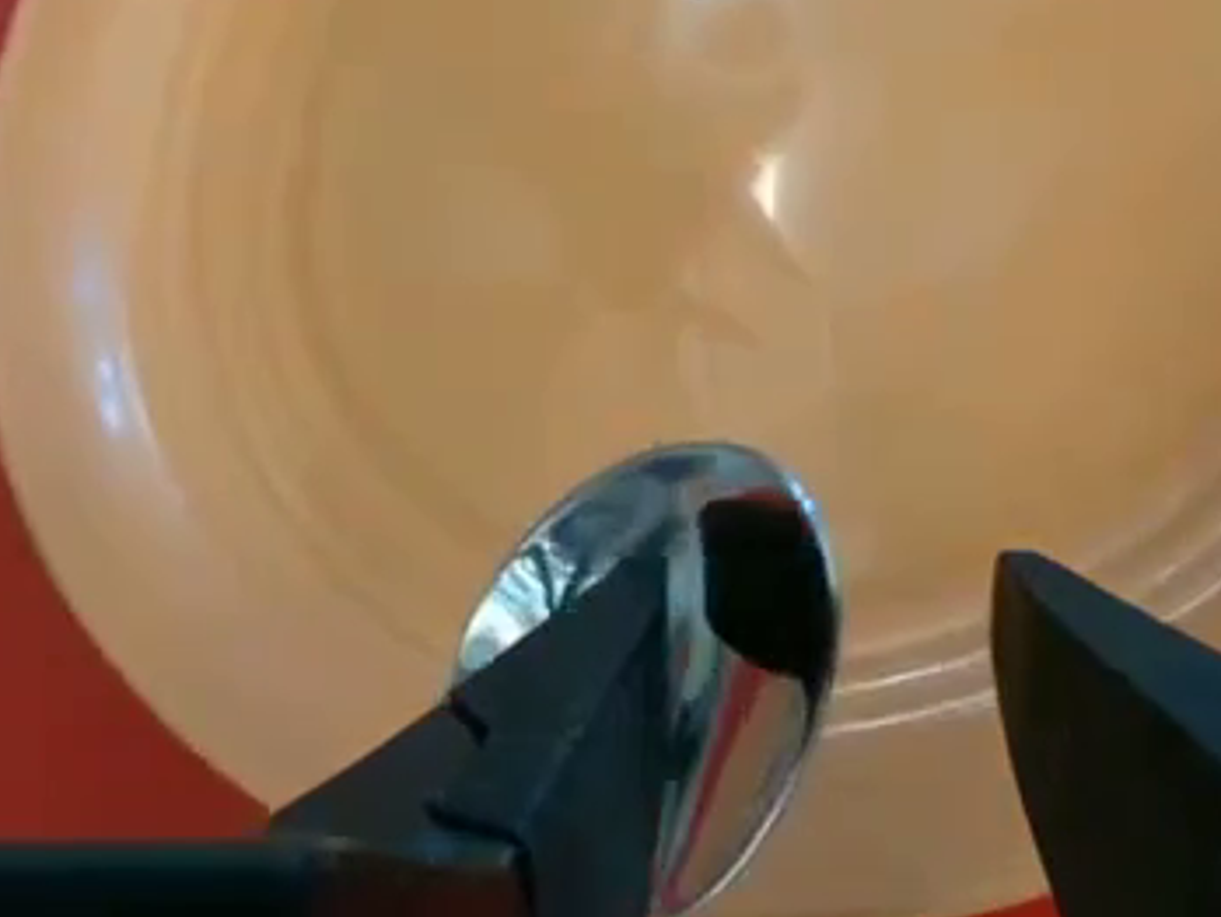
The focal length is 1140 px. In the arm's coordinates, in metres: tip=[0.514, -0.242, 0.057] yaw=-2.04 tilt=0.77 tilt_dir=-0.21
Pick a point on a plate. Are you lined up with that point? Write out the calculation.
Plate: pixel (1156, 316)
Where the gripper would land if it went straight down: (842, 599)
Error right in the picture ≈ 0.039 m
Error up in the picture ≈ 0.047 m
Picture right, in the arm's axes = (cos(yaw), sin(yaw)) = (cos(-2.04), sin(-2.04)) = (-0.452, -0.892)
Picture up, in the arm's axes = (-sin(yaw), cos(yaw)) = (0.892, -0.452)
Move = error right × picture right + error up × picture up = 0.039 × (-0.452, -0.892) + 0.047 × (0.892, -0.452) = (0.024, -0.056) m
Target = tip + move = (0.514, -0.242) + (0.024, -0.056) = (0.538, -0.298) m
Length of the move = √(0.024² + (-0.056)²) = 0.061 m
Lined up (within 0.02 m)? 0.061 ≥ 0.02, so no
